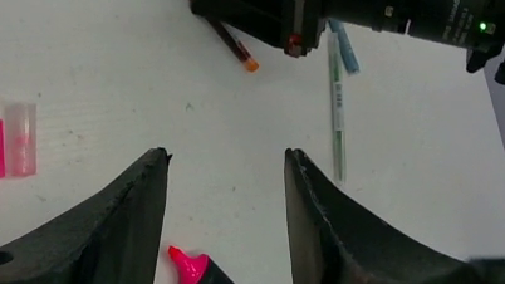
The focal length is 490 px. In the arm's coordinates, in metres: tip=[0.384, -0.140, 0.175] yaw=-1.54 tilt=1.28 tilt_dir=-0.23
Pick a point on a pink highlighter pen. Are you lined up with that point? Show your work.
Pink highlighter pen: at (205, 283)
Spot straight below the gripper: (37, 197)
Offset right in the image ≈ 0.107 m
Offset up in the image ≈ -0.046 m
Image right, in the arm's axes = (cos(yaw), sin(yaw)) = (cos(-1.54), sin(-1.54)) = (0.031, -1.000)
Image up, in the arm's axes = (-sin(yaw), cos(yaw)) = (1.000, 0.031)
Move = offset right × image right + offset up × image up = 0.107 × (0.031, -1.000) + (-0.046) × (1.000, 0.031) = (-0.043, -0.108) m
Target = tip + move = (0.384, -0.140) + (-0.043, -0.108) = (0.341, -0.248) m
Distance to move = √((-0.043)² + (-0.108)²) = 0.116 m
Lined up (within 0.02 m)? 0.116 ≥ 0.02, so no
